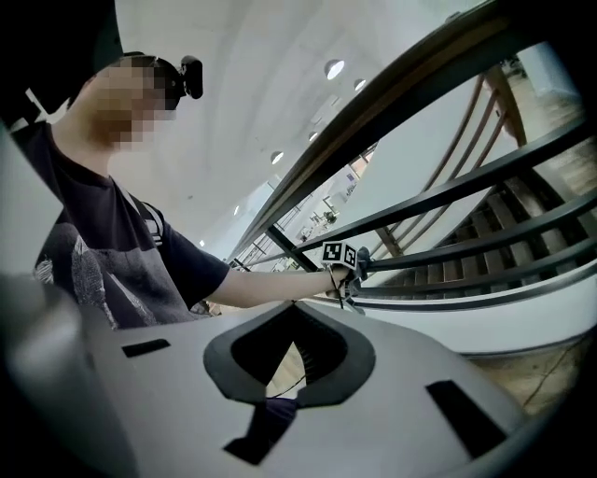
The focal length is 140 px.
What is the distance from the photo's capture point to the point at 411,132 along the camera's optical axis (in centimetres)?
95.9

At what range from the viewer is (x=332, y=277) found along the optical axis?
1.276 ft

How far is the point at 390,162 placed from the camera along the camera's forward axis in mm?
1315

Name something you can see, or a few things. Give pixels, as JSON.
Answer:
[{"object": "handrail", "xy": [421, 85]}]

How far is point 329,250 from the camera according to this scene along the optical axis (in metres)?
0.39

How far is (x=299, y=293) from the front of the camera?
362mm

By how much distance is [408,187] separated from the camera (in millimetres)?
1363

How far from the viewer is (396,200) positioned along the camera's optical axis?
1.56 meters

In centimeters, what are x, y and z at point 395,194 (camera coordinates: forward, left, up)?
(152.1, -122.7, 52.7)

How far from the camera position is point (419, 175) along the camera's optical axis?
119.5 centimetres
